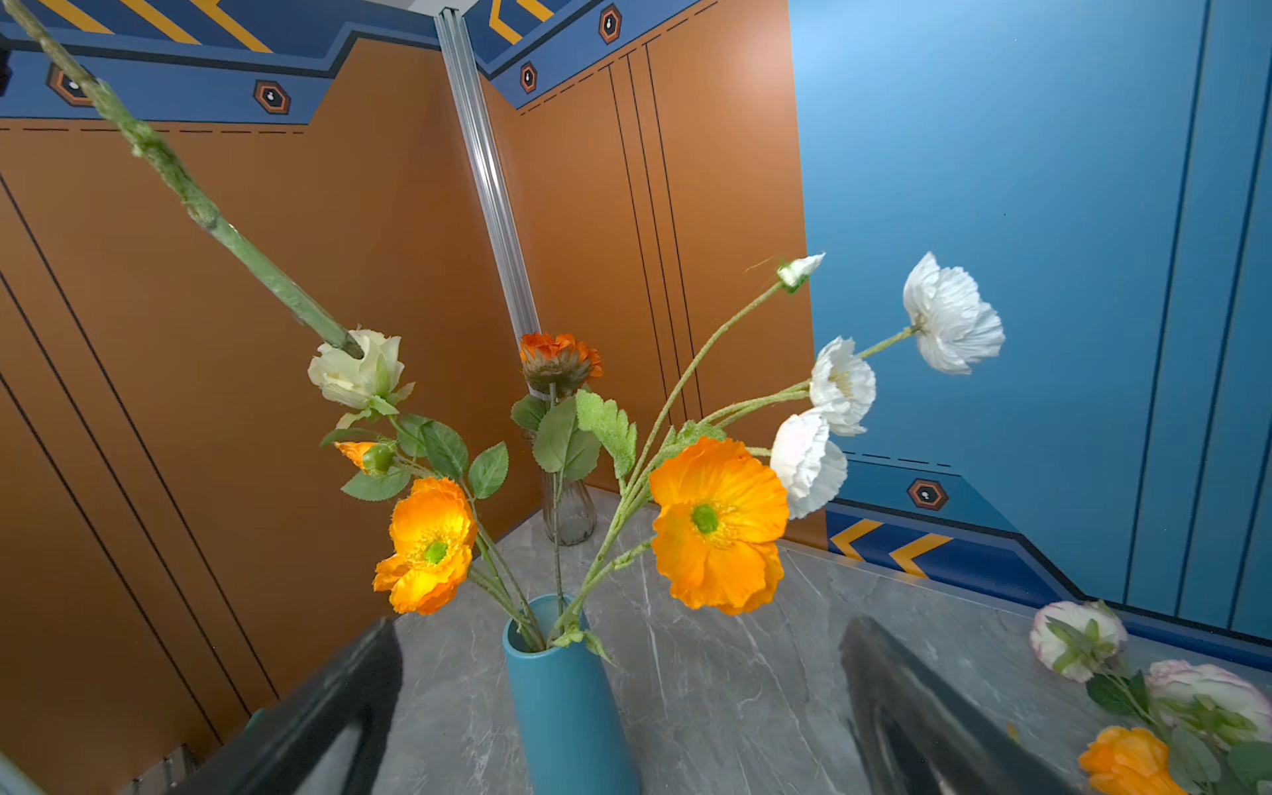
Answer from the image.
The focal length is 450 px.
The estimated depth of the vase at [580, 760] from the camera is 37.7 cm.
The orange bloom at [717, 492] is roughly 5.4 cm across.
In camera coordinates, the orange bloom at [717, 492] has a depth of 19.1 cm.
